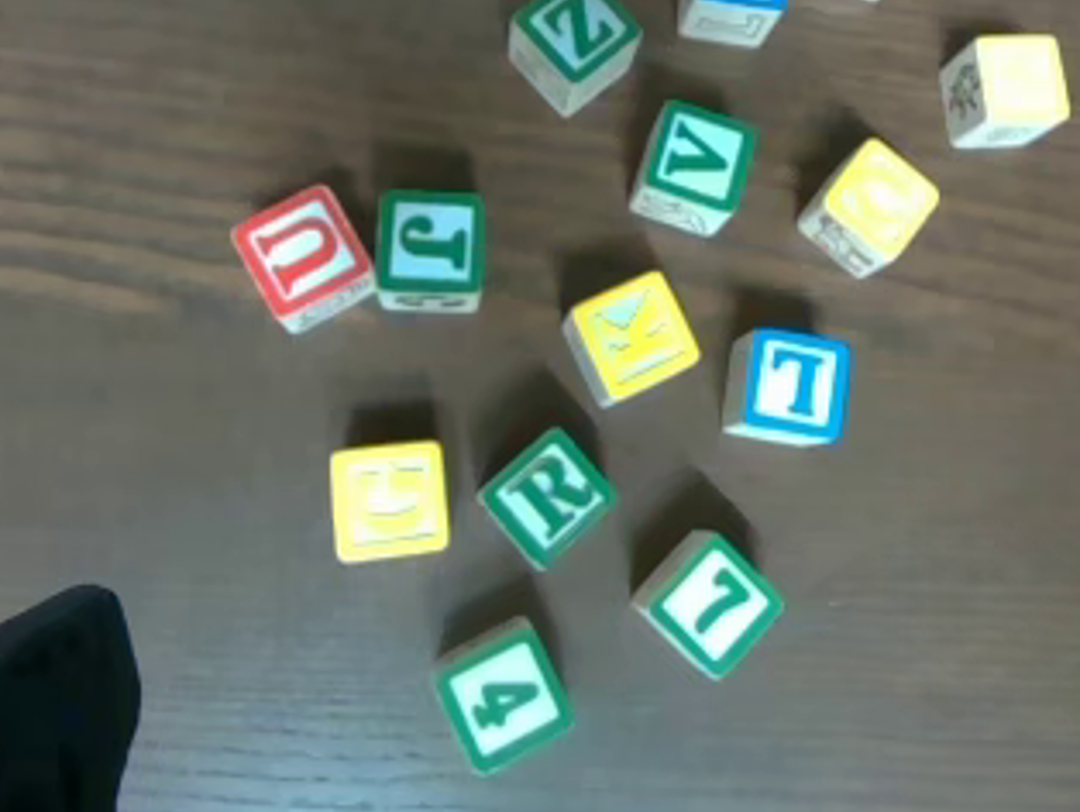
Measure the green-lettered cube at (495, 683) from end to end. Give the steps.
Physical size ≈ 3.3 cm
Endpoints: (475, 642), (531, 753)
Size in pixels = sqrt((531 - 475)^2 + (753 - 642)^2) = 124 px
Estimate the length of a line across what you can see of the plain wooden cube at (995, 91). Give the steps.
Physical size ≈ 4.1 cm
Endpoints: (940, 91), (1064, 91)
Size in pixels = 1064 - 940 = 124 px
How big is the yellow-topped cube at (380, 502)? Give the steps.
Physical size ≈ 3.0 cm
Endpoints: (332, 508), (444, 495)
Size in pixels = sqrt((444 - 332)^2 + (508 - 495)^2) = 113 px
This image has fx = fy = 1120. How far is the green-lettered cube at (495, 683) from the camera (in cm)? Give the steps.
Distance = focal length * physical size / size in pixels = 1120 * 3.3 / 124 = 29.8 cm
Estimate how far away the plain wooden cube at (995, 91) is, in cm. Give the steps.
Distance = focal length * physical size / size in pixels = 1120 * 4.1 / 124 = 37.0 cm
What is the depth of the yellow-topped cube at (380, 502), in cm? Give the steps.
Distance = focal length * physical size / size in pixels = 1120 * 3.0 / 113 = 29.7 cm
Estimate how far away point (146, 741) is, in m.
0.311
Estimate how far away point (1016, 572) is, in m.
0.368
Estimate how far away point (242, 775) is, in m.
0.313
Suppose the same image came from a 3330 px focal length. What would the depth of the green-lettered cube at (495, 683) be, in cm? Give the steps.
Distance = focal length * physical size / size in pixels = 3330 * 3.3 / 124 = 88.6 cm
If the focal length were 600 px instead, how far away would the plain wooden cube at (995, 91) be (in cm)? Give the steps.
Distance = focal length * physical size / size in pixels = 600 * 4.1 / 124 = 19.8 cm
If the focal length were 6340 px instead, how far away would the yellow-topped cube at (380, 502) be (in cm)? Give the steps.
Distance = focal length * physical size / size in pixels = 6340 * 3.0 / 113 = 168.3 cm
